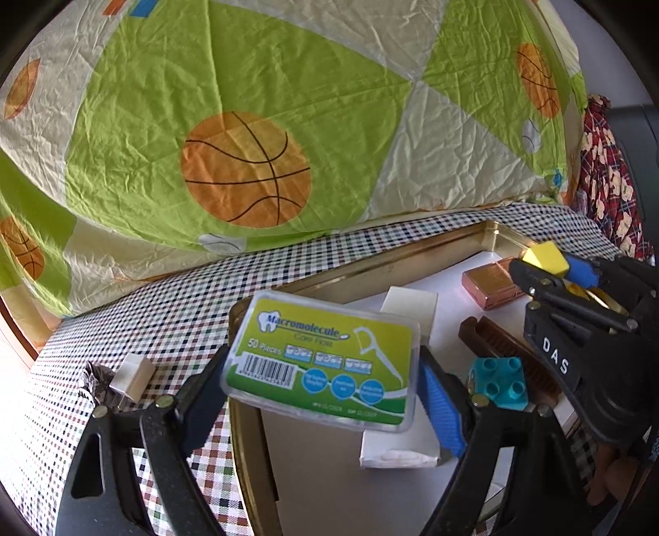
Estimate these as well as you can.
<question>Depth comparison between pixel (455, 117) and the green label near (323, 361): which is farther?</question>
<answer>pixel (455, 117)</answer>
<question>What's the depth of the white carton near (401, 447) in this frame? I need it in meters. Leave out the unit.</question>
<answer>0.101</answer>
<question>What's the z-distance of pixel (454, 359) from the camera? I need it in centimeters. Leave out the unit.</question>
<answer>16.4</answer>
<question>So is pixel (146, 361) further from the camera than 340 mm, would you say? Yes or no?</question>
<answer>no</answer>
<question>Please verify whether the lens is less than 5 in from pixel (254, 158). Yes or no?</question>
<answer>no</answer>
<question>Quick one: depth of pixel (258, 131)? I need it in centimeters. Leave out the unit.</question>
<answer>25.1</answer>
